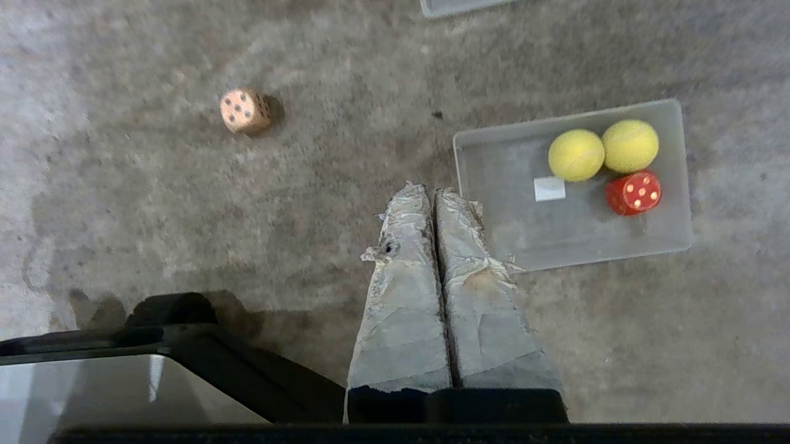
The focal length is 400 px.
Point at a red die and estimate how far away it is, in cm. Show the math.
Position in the image: (634, 190)
Edge pixels: (627, 176), (641, 213)
Size in pixels = √((641 - 627)² + (213 - 176)²) = 40 px
Physical size ≈ 5.0 cm
Depth = focal length × physical size / size in pixels = 400 × 5.0 / 40 = 50.0 cm
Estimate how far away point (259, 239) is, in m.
0.580
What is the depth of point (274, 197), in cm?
57.3
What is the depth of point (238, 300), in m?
0.592
